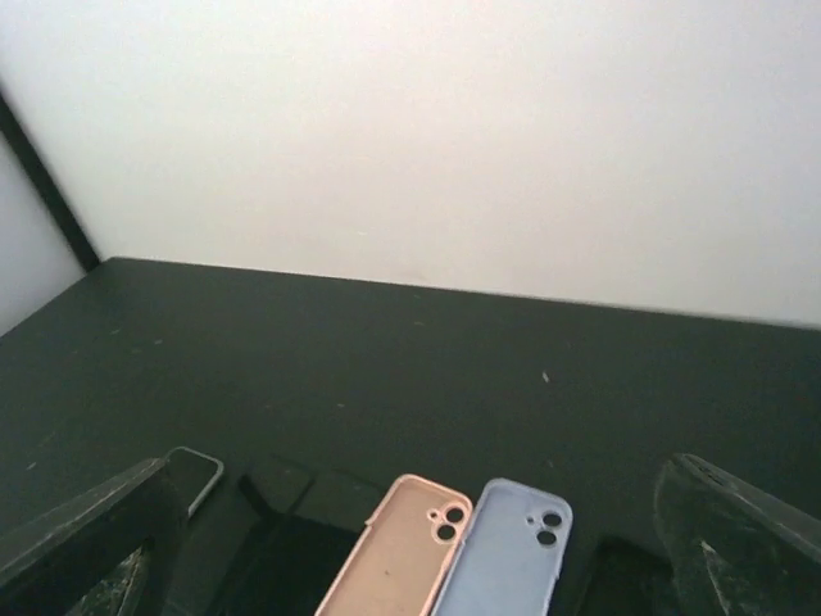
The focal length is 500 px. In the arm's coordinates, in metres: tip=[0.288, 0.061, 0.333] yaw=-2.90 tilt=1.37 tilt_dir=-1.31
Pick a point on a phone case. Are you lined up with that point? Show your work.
Phone case: at (391, 574)
Where the gripper would land if lowered straight down: below the image
Error right in the image ≈ -0.052 m
Error up in the image ≈ 0.132 m
Image right, in the arm's axes = (cos(yaw), sin(yaw)) = (cos(-2.90), sin(-2.90)) = (-0.971, -0.239)
Image up, in the arm's axes = (-sin(yaw), cos(yaw)) = (0.239, -0.971)
Move = error right * image right + error up * image up = -0.052 * (-0.971, -0.239) + 0.132 * (0.239, -0.971) = (0.082, -0.116) m
Goal = tip + move = (0.288, 0.061) + (0.082, -0.116) = (0.370, -0.055) m
Length of the move = sqrt(0.082^2 + (-0.116)^2) = 0.142 m
Lined up (within 0.02 m)? 0.142 >= 0.02, so no
